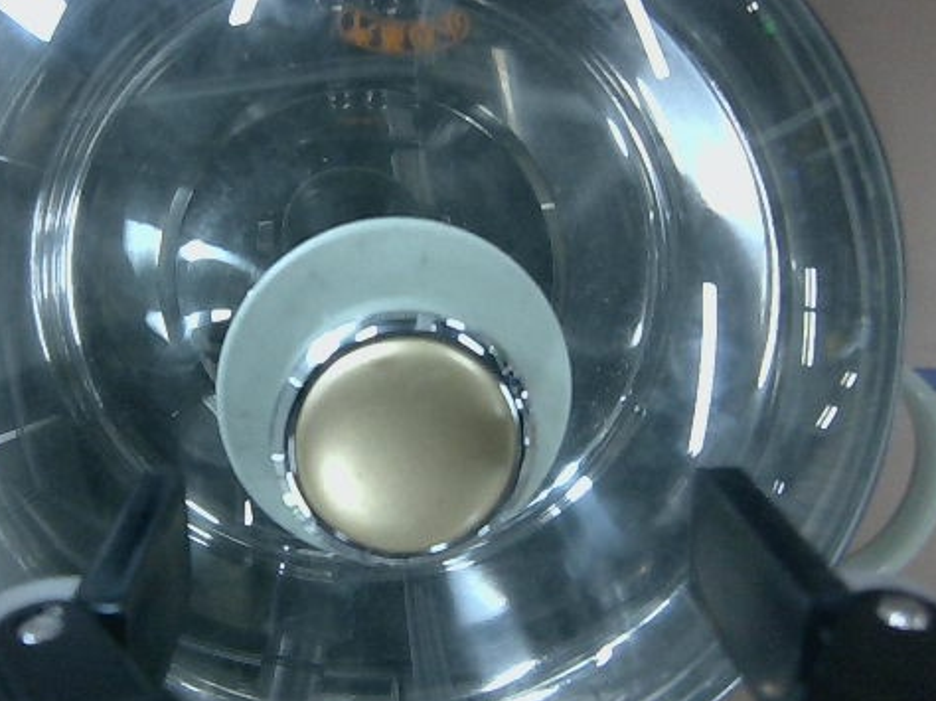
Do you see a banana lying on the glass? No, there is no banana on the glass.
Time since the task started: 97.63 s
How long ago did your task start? Your task started 97.63 s ago.
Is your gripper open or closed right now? Open
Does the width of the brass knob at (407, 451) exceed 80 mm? No.
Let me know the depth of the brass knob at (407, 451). 154 mm.
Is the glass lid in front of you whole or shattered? The glass lid is whole.
